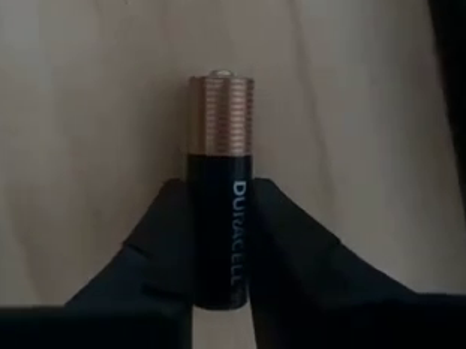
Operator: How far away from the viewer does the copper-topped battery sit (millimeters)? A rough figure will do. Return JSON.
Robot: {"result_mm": 97}
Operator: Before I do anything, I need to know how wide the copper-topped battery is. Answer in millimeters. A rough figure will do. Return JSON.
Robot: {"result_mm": 12}
